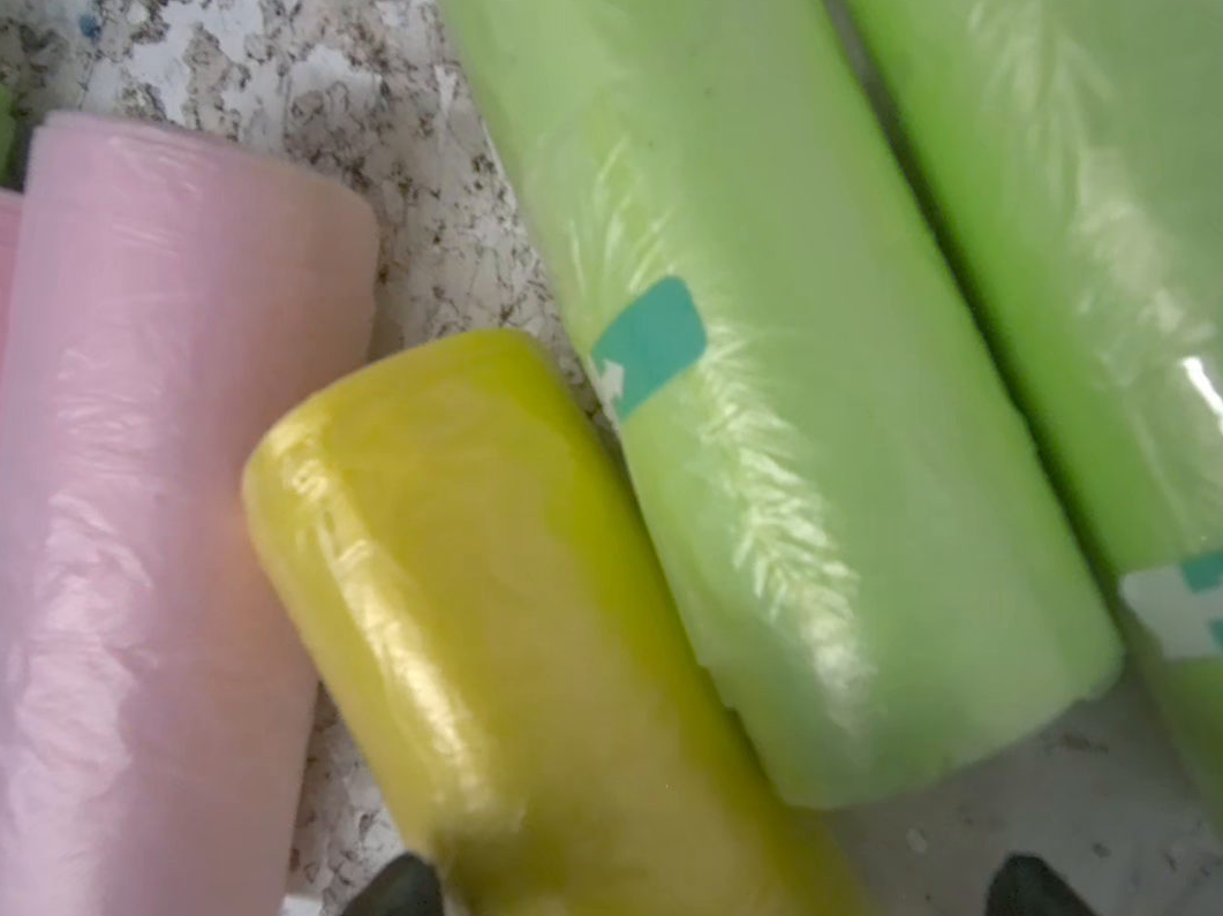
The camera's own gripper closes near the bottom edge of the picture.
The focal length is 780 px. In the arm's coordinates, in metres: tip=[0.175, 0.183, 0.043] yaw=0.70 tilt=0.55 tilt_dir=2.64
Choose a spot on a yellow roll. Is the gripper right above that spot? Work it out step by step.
Yellow roll: pixel (488, 595)
Spot straight below the gripper: (695, 909)
Error right in the image ≈ -0.024 m
Error up in the image ≈ 0.035 m
Image right, in the arm's axes = (cos(yaw), sin(yaw)) = (cos(0.70), sin(0.70)) = (0.765, 0.644)
Image up, in the arm's axes = (-sin(yaw), cos(yaw)) = (-0.644, 0.765)
Move = error right × image right + error up × image up = -0.024 × (0.765, 0.644) + 0.035 × (-0.644, 0.765) = (-0.041, 0.011) m
Target = tip + move = (0.175, 0.183) + (-0.041, 0.011) = (0.134, 0.194) m
Length of the move = √((-0.041)² + 0.011²) = 0.042 m
Lined up (within 0.02 m)? 0.042 ≥ 0.02, so no
